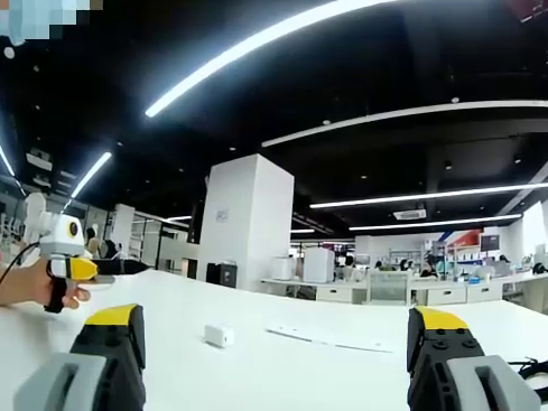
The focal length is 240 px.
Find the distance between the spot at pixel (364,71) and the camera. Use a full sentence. Measured from the camera, the spot at pixel (364,71) is 2.1 m away.
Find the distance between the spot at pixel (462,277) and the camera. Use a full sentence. Measured from the camera, the spot at pixel (462,277) is 2.2 m away.
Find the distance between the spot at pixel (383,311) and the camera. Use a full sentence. Measured from the camera, the spot at pixel (383,311) is 0.7 m away.
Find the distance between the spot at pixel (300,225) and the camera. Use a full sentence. Measured from the camera, the spot at pixel (300,225) is 5.5 m away.
